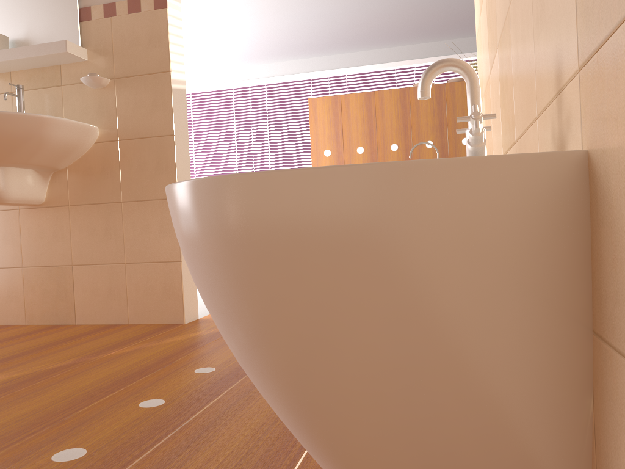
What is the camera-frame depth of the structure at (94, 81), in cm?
232.0
